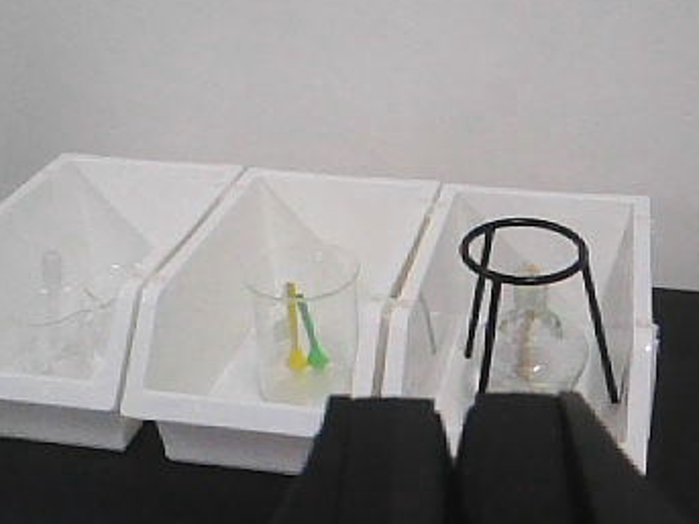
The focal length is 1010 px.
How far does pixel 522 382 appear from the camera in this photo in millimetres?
658

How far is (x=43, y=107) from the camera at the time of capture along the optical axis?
90.1cm

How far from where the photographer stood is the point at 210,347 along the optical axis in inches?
28.67

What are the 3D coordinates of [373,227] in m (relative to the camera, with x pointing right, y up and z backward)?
(0.020, 0.027, -0.787)

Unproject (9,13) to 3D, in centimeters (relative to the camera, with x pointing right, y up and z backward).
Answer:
(-28.2, 20.9, -86.4)

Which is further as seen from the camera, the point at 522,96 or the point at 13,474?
the point at 522,96

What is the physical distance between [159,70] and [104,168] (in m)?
0.093

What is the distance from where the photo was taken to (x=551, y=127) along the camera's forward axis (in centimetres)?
77.8

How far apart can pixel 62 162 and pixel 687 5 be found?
1.655ft

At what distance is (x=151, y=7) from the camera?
32.46 inches

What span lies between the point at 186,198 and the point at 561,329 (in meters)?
0.329

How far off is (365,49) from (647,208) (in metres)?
0.254

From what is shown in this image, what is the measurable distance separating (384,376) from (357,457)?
1.637ft

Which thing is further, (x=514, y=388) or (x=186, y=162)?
(x=186, y=162)

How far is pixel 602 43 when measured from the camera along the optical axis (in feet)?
2.409

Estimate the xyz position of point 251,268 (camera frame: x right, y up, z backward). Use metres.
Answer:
(-0.073, -0.005, -0.779)

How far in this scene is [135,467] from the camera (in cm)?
67.7

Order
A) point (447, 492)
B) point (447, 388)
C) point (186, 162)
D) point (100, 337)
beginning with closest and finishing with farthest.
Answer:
point (447, 492) → point (447, 388) → point (100, 337) → point (186, 162)

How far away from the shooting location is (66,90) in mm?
887

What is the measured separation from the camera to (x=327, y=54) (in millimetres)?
801

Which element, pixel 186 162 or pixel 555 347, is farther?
pixel 186 162

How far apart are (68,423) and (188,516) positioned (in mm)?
111

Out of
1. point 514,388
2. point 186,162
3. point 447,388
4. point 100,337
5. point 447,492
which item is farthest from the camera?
point 186,162
